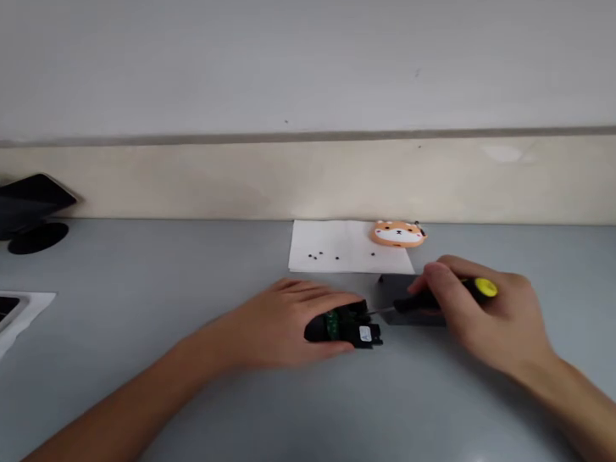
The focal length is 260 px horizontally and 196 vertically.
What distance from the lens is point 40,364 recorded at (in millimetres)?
277

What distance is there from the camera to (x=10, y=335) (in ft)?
0.959

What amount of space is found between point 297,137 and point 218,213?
8.22 inches

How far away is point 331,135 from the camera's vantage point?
31.3 centimetres

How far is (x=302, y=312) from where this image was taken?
0.834ft

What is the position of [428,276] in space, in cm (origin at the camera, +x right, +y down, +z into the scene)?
(8.8, 4.4, 20.9)

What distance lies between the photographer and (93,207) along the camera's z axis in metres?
0.415

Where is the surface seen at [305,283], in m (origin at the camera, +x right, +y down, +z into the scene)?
(-0.005, 0.079, 0.304)

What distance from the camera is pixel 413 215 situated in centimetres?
42.5

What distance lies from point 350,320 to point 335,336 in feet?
0.092

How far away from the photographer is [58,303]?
32.9cm

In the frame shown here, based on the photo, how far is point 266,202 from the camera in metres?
0.406

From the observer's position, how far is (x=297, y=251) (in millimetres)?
393

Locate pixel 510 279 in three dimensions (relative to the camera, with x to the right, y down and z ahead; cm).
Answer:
(14.4, 4.5, 20.8)

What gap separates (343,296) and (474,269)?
12.8 cm
